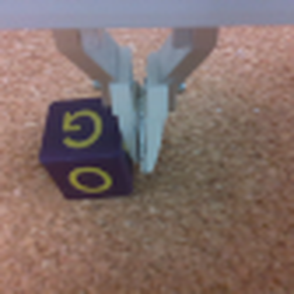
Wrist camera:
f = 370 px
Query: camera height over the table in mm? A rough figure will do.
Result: 165 mm
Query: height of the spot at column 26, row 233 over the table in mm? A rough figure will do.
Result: 0 mm
